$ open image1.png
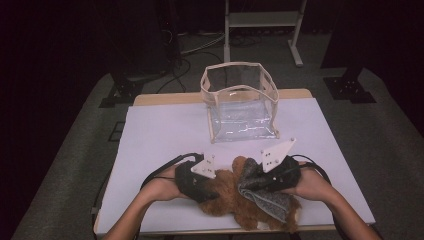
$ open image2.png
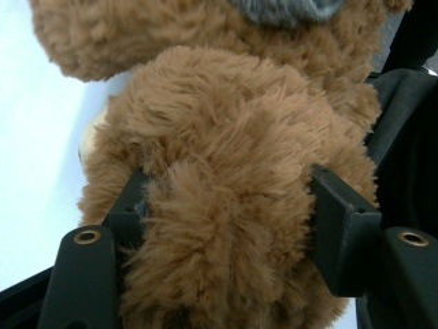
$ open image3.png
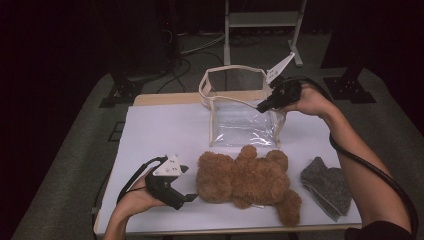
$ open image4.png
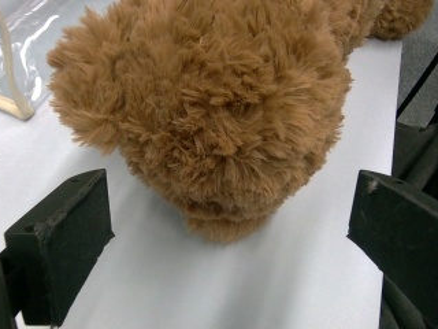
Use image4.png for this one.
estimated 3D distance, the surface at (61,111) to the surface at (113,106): 27 mm.
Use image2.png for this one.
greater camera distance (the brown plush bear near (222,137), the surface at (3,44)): The surface at (3,44).
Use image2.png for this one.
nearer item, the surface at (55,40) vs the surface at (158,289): The surface at (158,289).
